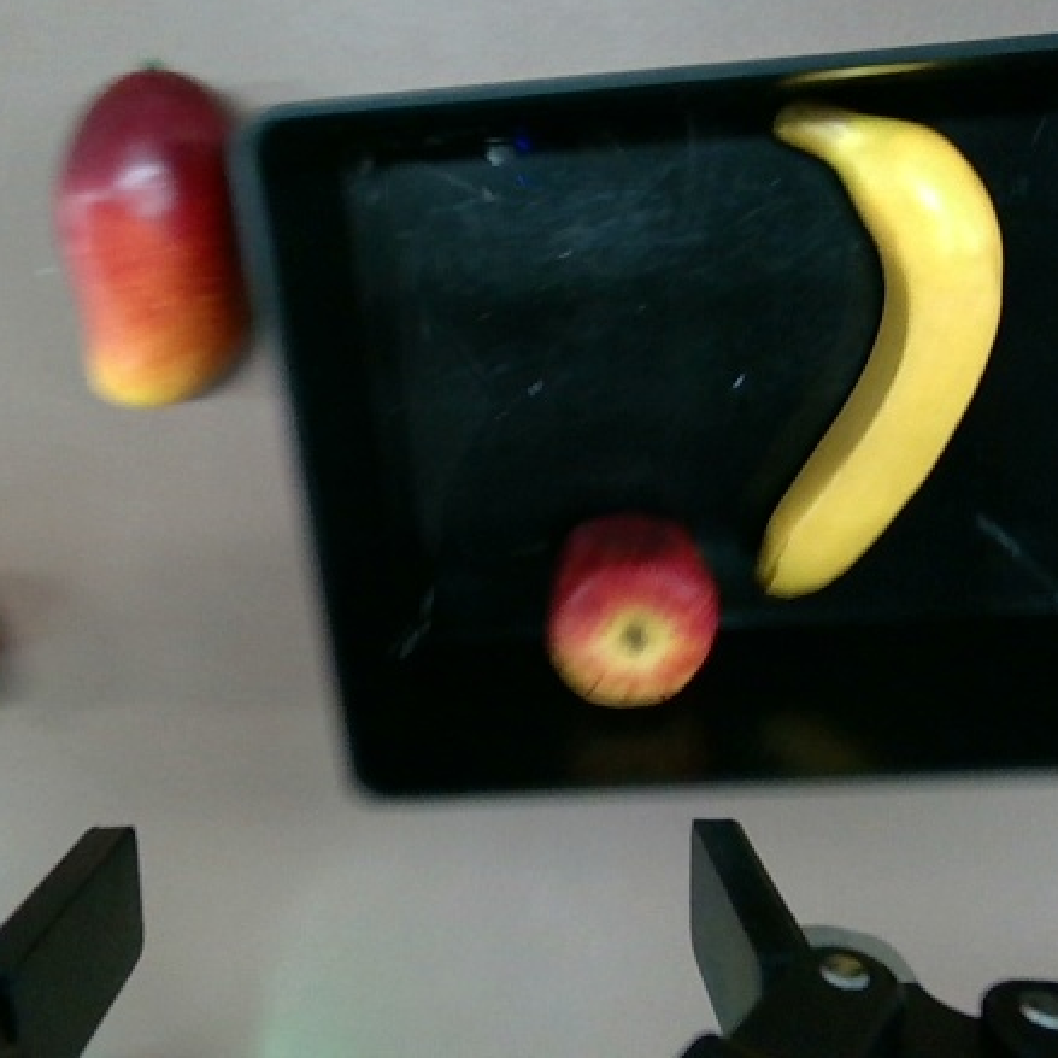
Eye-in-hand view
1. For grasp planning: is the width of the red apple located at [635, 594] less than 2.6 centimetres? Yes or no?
no
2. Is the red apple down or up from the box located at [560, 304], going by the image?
down
